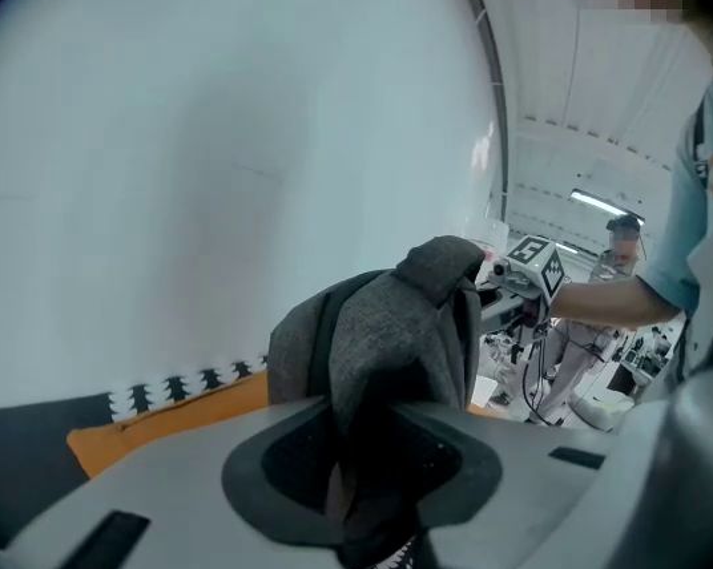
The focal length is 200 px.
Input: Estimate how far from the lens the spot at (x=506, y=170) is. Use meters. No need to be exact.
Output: 2.71 m.
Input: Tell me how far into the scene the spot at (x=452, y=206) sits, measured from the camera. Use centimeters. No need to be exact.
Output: 115 cm.
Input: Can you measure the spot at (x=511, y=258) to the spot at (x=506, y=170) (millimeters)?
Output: 3848 mm.
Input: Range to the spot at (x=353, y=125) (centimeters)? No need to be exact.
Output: 42 cm.
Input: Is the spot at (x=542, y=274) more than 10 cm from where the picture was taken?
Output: Yes.
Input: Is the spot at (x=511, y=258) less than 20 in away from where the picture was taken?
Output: Yes.
